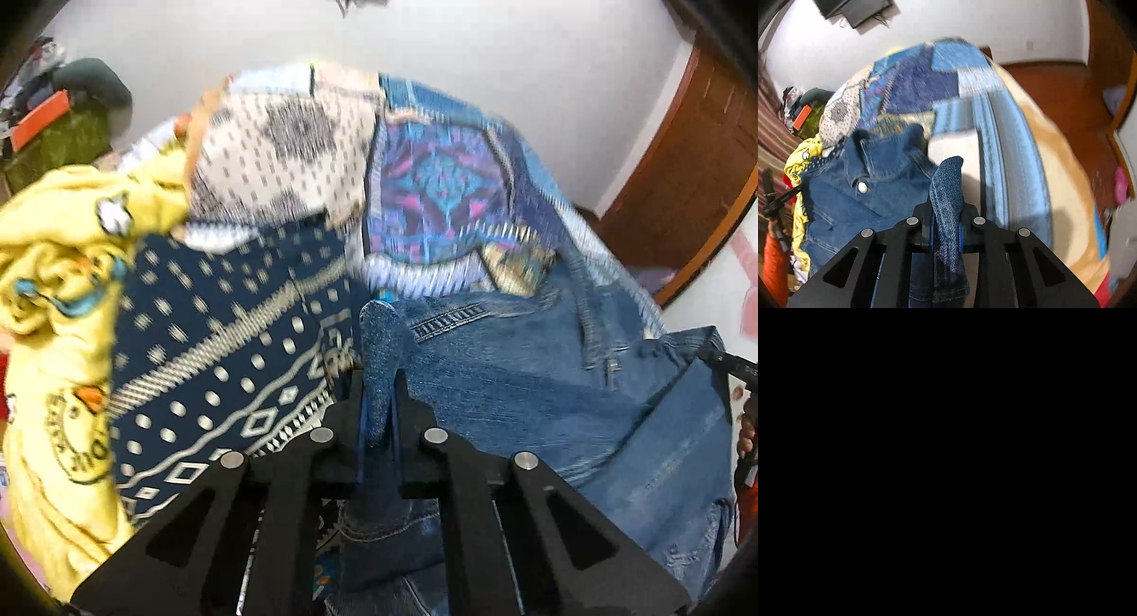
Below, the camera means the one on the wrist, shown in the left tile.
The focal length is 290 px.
distance between the denim jacket located at (545,379) and the navy patterned cloth located at (228,351) - 21.6 cm
larger camera distance the denim jacket located at (545,379) or the spot at pixel (261,245) - the spot at pixel (261,245)
the spot at pixel (361,181) to the navy patterned cloth located at (228,351) depth separation - 18.5 cm
closest between the spot at pixel (552,235) and the spot at pixel (187,335) - the spot at pixel (187,335)
